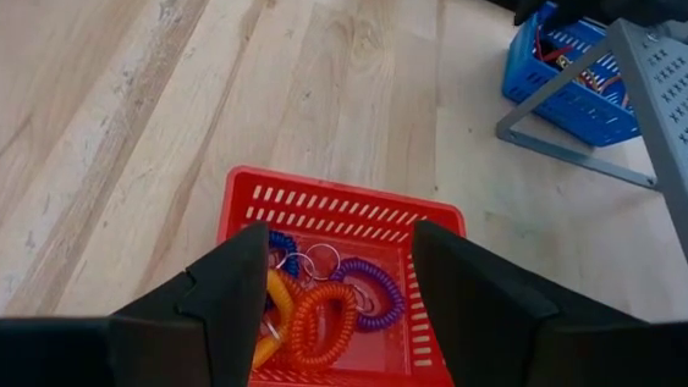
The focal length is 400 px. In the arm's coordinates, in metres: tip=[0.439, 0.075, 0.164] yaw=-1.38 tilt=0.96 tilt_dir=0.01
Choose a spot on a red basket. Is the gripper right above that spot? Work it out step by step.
Red basket: at (346, 216)
Where the gripper would land: (251, 339)
Gap right in the image ≈ 0.053 m
Gap up in the image ≈ 0.074 m
Image right, in the arm's axes = (cos(yaw), sin(yaw)) = (cos(-1.38), sin(-1.38)) = (0.190, -0.982)
Image up, in the arm's axes = (-sin(yaw), cos(yaw)) = (0.982, 0.190)
Move = gap right · image right + gap up · image up = 0.053 · (0.190, -0.982) + 0.074 · (0.982, 0.190) = (0.083, -0.038) m
New position = tip + move = (0.439, 0.075) + (0.083, -0.038) = (0.522, 0.037) m
Length of the move = √(0.083² + (-0.038)²) = 0.091 m
Lined up (within 0.02 m)? 0.091 ≥ 0.02, so no
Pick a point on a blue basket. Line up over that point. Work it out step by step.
Blue basket: at (594, 114)
Where the gripper would land: (251, 339)
Gap right in the image ≈ 0.314 m
Gap up in the image ≈ 0.211 m
Image right, in the arm's axes = (cos(yaw), sin(yaw)) = (cos(-1.38), sin(-1.38)) = (0.190, -0.982)
Image up, in the arm's axes = (-sin(yaw), cos(yaw)) = (0.982, 0.190)
Move = gap right · image right + gap up · image up = 0.314 · (0.190, -0.982) + 0.211 · (0.982, 0.190) = (0.267, -0.268) m
New position = tip + move = (0.439, 0.075) + (0.267, -0.268) = (0.706, -0.193) m
Length of the move = √(0.267² + (-0.268)²) = 0.378 m
Lined up before the move (within 0.02 m)? 0.378 ≥ 0.02, so no
